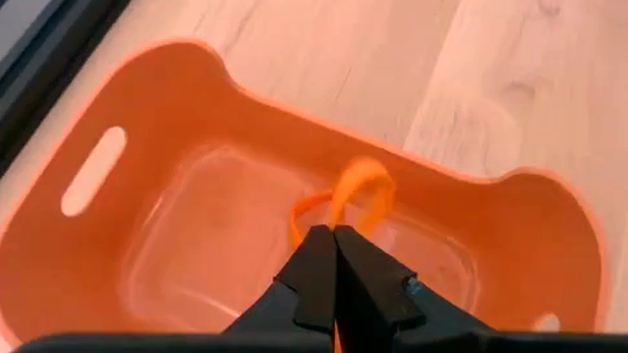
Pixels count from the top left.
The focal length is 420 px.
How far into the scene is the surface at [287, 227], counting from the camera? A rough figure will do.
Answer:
17 centimetres
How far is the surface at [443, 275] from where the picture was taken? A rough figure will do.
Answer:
17 centimetres
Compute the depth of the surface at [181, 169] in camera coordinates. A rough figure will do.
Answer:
17 centimetres
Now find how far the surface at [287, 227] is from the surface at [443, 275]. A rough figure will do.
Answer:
6 centimetres
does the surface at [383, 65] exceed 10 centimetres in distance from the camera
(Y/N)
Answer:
Y
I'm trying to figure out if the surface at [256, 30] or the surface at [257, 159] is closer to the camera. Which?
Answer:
the surface at [257, 159]
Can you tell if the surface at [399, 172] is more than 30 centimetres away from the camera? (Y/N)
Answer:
N
